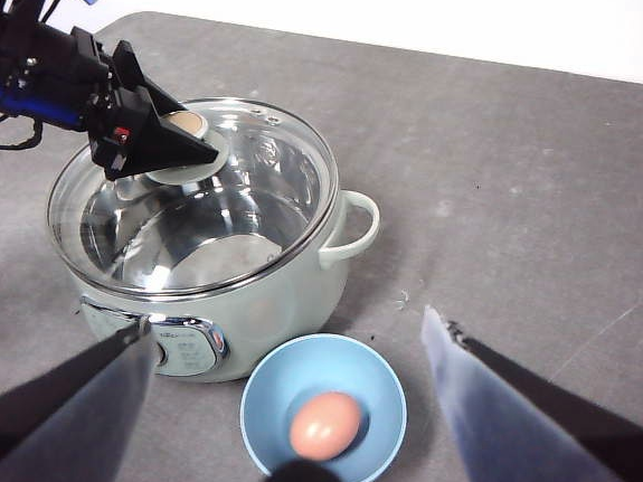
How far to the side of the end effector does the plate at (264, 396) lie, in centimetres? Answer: left by 2.3
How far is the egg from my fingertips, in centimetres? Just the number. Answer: 26.8
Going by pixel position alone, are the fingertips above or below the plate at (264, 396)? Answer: above
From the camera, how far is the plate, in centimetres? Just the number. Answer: 39.7
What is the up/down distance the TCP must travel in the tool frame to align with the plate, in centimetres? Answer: down by 19.1
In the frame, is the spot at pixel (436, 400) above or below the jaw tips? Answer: below
